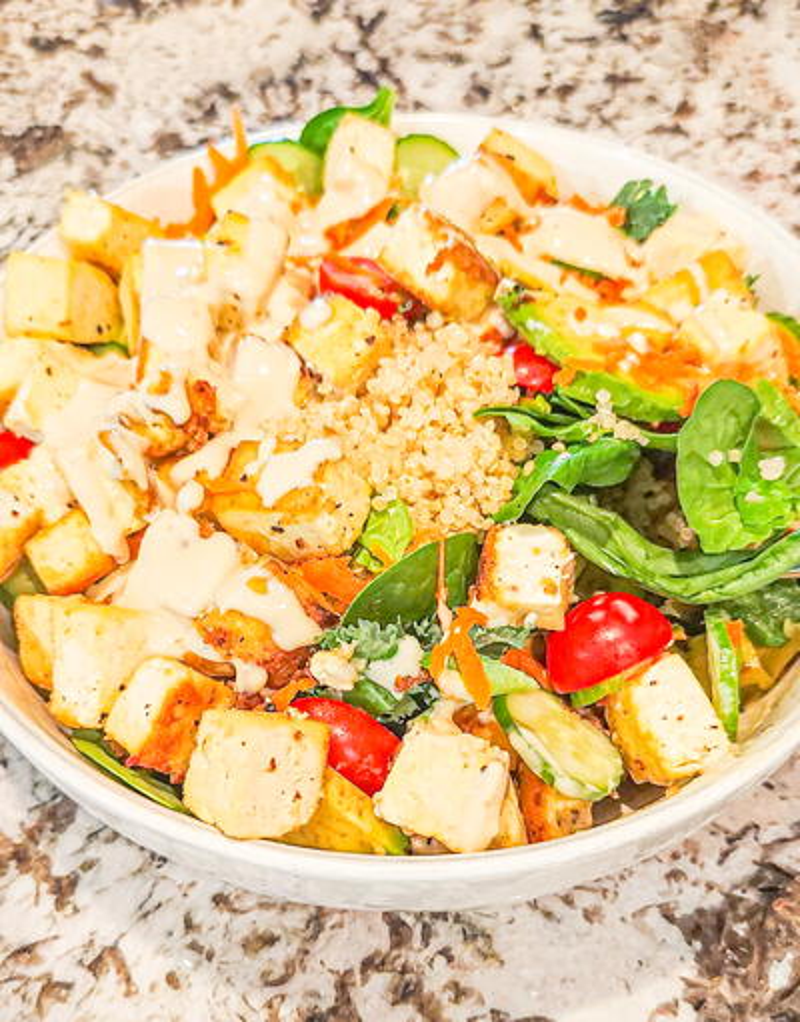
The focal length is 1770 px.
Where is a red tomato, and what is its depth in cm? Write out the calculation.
Position in the image: (605, 641)
Edge pixels: (549, 669), (661, 613)
Size in the image = √((661 - 549)² + (669 - 613)²) = 125 px
Physical size ≈ 2.3 cm
Depth = focal length · physical size / size in the image = 1770 · 2.3 / 125 = 32.6 cm
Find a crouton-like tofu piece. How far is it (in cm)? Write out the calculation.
Position in the image: (299, 515)
Edge pixels: (219, 521), (369, 509)
Size in the image = √((369 - 219)² + (521 - 509)²) = 150 px
Physical size ≈ 2.8 cm
Depth = focal length · physical size / size in the image = 1770 · 2.8 / 150 = 33.0 cm
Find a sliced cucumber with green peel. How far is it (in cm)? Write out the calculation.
Position in the image: (561, 745)
Edge pixels: (499, 697), (613, 789)
Size in the image = √((613 - 499)² + (789 - 697)²) = 146 px
Physical size ≈ 2.6 cm
Depth = focal length · physical size / size in the image = 1770 · 2.6 / 146 = 31.5 cm
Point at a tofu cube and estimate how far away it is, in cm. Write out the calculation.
Position in the image: (257, 773)
Edge pixels: (185, 787), (327, 759)
Size in the image = √((327 - 185)² + (787 - 759)²) = 145 px
Physical size ≈ 2.4 cm
Depth = focal length · physical size / size in the image = 1770 · 2.4 / 145 = 29.3 cm
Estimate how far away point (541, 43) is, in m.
0.493
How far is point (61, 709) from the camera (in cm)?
32.0
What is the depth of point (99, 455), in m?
0.334
